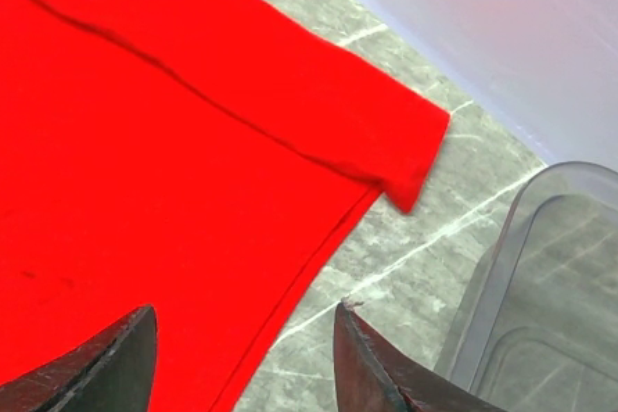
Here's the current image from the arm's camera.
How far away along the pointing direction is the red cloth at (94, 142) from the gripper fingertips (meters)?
The axial distance from the jaws to the red cloth at (94, 142) is 0.188 m.
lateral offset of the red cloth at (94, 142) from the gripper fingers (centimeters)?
The sideways correction needed to align the end effector with the red cloth at (94, 142) is 10.0 cm to the left.
